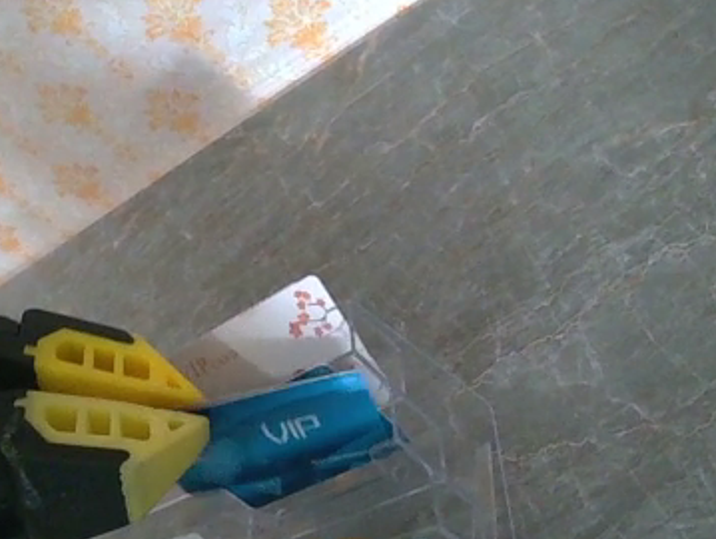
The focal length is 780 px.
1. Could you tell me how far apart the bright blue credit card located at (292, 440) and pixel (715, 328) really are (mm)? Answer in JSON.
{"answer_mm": 163}
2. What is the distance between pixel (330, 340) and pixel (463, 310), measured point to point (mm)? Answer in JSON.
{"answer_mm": 114}
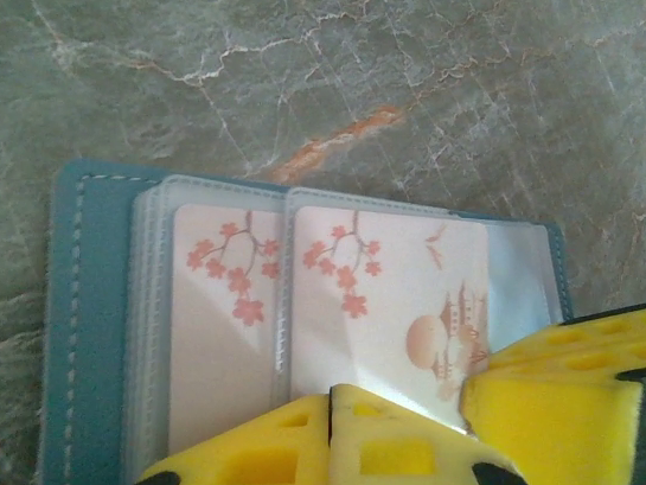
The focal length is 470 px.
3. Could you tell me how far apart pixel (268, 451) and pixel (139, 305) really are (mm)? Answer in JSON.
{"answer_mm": 35}
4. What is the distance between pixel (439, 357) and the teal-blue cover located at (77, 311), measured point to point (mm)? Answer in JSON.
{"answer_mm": 79}
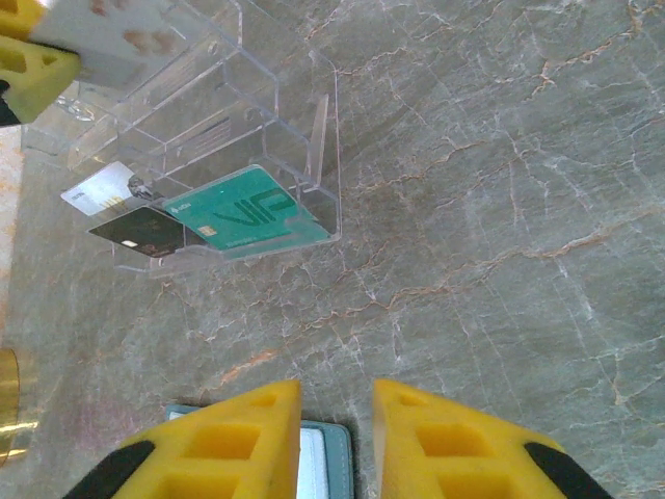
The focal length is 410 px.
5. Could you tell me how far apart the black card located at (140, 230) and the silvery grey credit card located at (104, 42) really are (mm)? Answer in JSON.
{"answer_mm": 121}
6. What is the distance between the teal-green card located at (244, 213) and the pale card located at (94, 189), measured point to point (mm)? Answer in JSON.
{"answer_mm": 121}
